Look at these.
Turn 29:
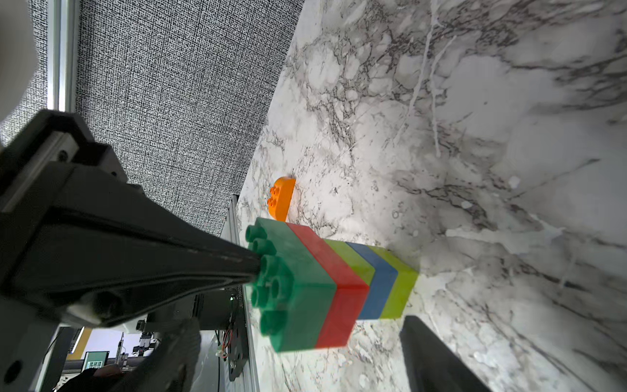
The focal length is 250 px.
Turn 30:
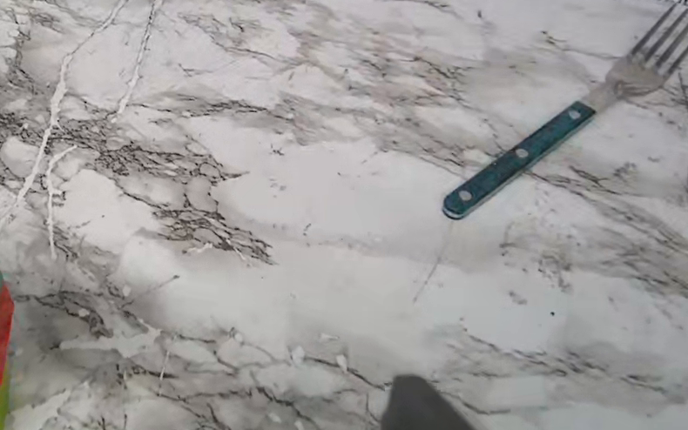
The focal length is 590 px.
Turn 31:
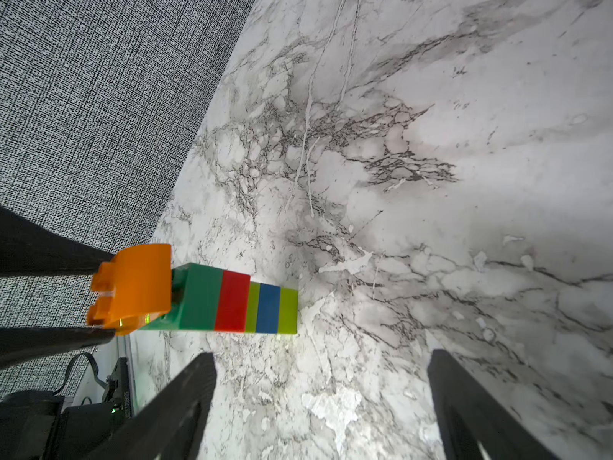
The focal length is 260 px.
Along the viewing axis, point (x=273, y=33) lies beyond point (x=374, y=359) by 10.6 in.
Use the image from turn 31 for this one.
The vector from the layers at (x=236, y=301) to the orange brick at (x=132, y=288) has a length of 2.1 in.
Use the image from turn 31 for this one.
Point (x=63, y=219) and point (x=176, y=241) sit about 11.3 in from each other.
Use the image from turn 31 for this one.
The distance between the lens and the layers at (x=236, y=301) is 6.1 in.
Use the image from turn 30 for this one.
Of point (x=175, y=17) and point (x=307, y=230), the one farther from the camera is point (x=175, y=17).
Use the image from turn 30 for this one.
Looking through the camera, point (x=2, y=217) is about 12.0 in away.
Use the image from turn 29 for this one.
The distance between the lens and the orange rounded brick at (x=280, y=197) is 13.6 in.
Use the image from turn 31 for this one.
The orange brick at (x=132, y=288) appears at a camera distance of 4.8 in.
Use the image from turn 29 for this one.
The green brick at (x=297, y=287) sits 3.9 in from the camera.
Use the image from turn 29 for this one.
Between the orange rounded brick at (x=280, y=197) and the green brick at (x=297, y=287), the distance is 10.0 in.
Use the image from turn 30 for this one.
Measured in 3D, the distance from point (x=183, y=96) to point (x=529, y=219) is 8.2 in.
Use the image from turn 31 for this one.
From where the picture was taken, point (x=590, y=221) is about 4.0 in away.
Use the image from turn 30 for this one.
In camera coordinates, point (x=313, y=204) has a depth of 13.6 in.
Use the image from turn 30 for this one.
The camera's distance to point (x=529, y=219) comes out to 14.1 in.
